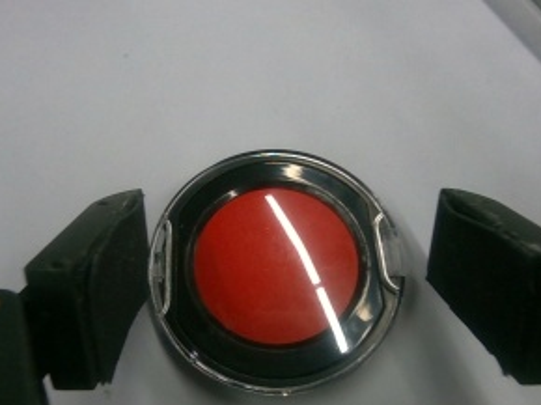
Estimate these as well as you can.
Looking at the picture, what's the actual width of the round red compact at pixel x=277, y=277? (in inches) Around 2.3 inches across.
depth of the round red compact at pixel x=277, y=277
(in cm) The round red compact at pixel x=277, y=277 sits about 9.8 centimetres away.
